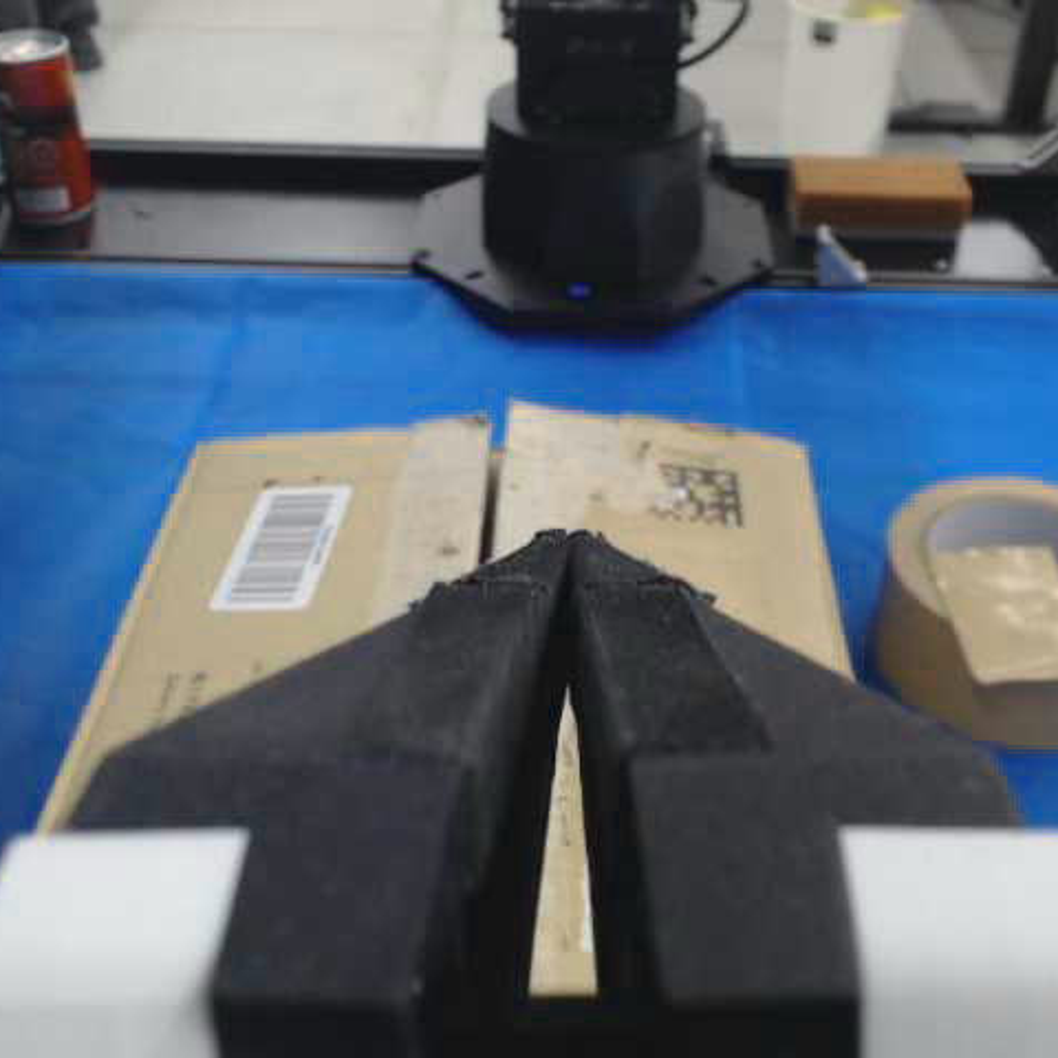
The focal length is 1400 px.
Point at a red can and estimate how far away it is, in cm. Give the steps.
Position in the image: (31, 120)
Opposite edges: (0, 137), (77, 118)
Size in the image = √((77 - 0)² + (137 - 118)²) = 79 px
Real size ≈ 4.6 cm
Depth = focal length × real size / size in the image = 1400 × 4.6 / 79 = 81.5 cm
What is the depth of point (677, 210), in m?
0.772
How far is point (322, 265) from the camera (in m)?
0.813
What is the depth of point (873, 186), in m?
0.893
